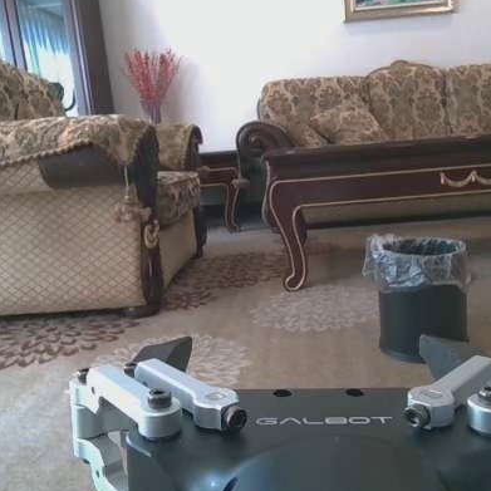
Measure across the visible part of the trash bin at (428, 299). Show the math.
Physical size ≈ 19.8 cm
Opposite edges: (380, 298), (465, 300)
Size in pixels = sqrt((465 - 380)^2 + (300 - 298)^2) = 85 px
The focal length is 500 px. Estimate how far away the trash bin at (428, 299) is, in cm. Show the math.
Distance = focal length * physical size / size in pixels = 500 * 19.8 / 85 = 116.5 cm
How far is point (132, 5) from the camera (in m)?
3.630
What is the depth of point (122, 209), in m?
1.446
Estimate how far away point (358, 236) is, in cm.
267.5
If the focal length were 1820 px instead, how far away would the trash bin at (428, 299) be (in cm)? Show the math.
Distance = focal length * physical size / size in pixels = 1820 * 19.8 / 85 = 424.0 cm
